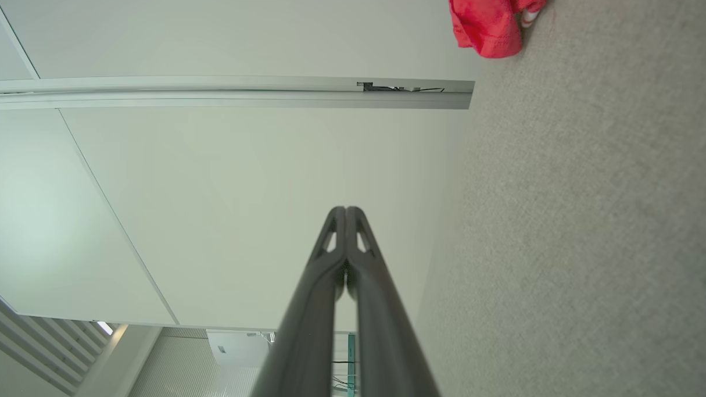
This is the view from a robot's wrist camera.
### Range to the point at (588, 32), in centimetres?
16.5

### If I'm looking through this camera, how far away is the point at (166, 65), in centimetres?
61.0

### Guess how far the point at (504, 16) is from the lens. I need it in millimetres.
214

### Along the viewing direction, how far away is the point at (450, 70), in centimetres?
61.8

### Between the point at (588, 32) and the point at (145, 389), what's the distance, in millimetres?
3297

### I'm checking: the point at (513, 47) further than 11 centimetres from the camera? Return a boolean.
True

